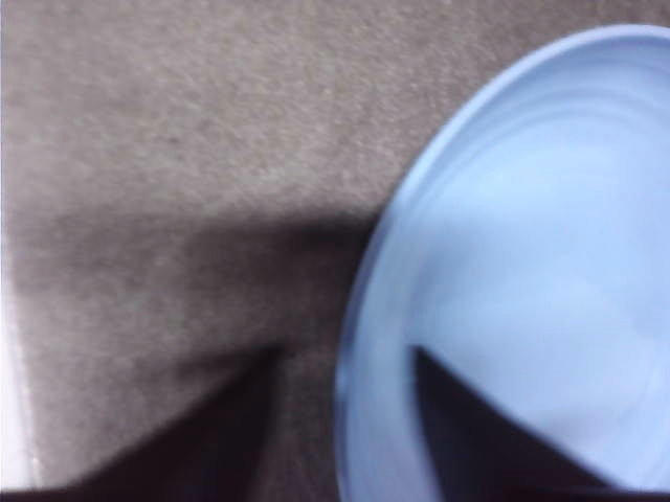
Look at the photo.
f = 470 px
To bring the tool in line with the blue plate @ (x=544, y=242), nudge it right.
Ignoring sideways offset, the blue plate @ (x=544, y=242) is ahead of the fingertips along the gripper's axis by 1.8 in.
